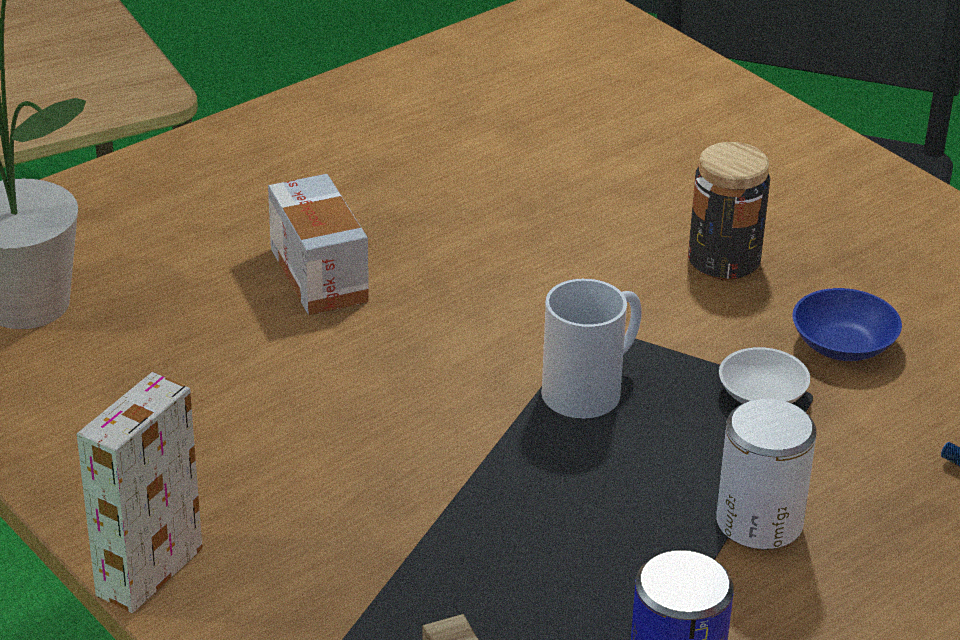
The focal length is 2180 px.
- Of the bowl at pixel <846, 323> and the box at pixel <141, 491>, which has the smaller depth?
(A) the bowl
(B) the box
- B
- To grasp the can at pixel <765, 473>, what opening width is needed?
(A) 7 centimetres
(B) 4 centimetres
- A
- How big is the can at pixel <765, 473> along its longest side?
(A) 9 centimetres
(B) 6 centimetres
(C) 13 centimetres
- C
